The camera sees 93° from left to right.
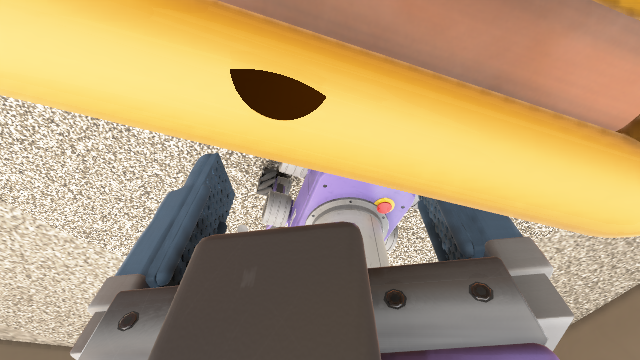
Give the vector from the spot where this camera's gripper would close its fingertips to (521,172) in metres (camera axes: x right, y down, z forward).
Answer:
(0.017, 0.008, -0.135)

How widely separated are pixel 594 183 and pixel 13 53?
0.039 metres

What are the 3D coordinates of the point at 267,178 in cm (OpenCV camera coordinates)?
(-17.8, -0.5, 104.1)

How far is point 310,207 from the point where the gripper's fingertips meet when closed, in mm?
531

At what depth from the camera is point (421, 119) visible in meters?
0.021

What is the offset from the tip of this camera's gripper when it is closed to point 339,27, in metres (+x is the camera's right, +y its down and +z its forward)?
(0.009, -0.050, -0.040)

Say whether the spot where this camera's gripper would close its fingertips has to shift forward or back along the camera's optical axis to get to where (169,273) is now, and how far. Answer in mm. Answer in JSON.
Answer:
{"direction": "back", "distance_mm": 61}

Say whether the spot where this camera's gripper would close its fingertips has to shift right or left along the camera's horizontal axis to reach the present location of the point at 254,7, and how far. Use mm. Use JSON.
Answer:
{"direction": "left", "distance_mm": 22}

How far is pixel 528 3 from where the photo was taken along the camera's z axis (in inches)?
4.49

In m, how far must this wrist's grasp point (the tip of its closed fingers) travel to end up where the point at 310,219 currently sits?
0.549

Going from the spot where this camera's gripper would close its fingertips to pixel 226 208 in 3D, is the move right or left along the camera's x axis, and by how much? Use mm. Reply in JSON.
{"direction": "left", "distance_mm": 45}

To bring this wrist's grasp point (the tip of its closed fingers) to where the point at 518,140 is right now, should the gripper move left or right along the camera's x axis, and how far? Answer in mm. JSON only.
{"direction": "right", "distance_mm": 16}

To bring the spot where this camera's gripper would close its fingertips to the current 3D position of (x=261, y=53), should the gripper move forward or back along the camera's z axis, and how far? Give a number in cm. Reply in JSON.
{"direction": "back", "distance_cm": 13.9}

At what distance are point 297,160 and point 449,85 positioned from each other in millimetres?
12

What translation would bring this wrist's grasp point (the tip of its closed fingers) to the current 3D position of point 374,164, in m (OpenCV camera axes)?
(0.006, 0.007, -0.136)

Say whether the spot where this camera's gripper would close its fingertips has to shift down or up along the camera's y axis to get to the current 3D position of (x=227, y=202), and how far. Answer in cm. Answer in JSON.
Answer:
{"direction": "down", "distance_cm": 2.0}

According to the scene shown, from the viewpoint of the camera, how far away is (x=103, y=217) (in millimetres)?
1254

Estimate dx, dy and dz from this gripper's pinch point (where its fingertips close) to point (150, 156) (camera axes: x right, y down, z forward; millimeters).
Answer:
(-589, -73, 913)

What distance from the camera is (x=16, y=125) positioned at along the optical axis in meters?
0.989
